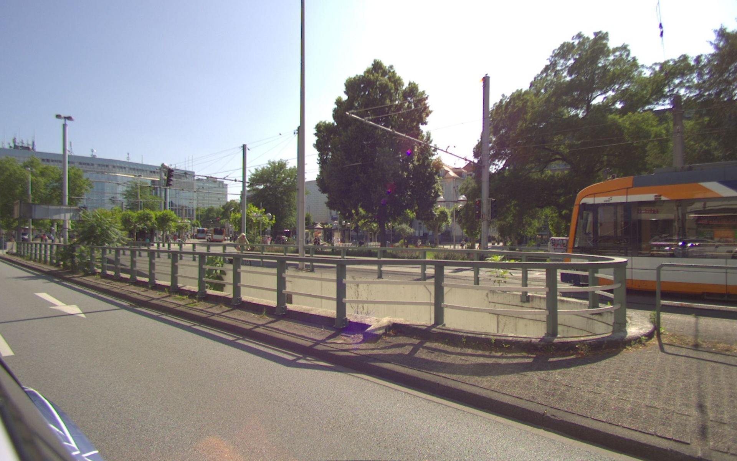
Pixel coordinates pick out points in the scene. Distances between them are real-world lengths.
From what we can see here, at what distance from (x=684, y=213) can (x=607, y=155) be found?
2473cm

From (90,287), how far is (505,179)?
3469cm

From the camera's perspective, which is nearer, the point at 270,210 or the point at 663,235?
the point at 663,235

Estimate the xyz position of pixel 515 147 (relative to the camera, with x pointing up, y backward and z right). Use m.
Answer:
(7.64, -36.88, 14.69)

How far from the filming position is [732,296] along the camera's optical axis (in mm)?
9065

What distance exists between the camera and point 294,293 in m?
13.2

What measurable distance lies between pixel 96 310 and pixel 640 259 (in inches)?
535

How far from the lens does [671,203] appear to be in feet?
32.5

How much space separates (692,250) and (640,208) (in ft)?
4.83

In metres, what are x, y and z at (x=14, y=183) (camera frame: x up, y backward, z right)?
(9.26, -79.25, -72.14)

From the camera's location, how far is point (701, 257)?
9511 millimetres

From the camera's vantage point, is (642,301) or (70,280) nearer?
(642,301)

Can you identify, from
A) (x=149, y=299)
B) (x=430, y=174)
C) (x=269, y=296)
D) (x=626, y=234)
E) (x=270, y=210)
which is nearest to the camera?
(x=149, y=299)

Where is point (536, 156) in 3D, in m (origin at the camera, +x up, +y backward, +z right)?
(5.99, -32.71, 14.83)

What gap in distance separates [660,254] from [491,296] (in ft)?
23.7

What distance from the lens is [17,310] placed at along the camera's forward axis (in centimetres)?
843

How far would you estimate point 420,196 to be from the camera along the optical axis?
2913cm

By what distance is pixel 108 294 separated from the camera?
35.5 ft

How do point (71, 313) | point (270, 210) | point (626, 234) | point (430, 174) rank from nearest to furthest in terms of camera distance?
point (71, 313) < point (626, 234) < point (430, 174) < point (270, 210)

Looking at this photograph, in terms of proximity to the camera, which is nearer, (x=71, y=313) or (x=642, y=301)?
(x=71, y=313)

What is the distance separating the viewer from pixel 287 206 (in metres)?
73.2

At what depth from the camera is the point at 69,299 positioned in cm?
1032

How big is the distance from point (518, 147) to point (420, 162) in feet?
43.0
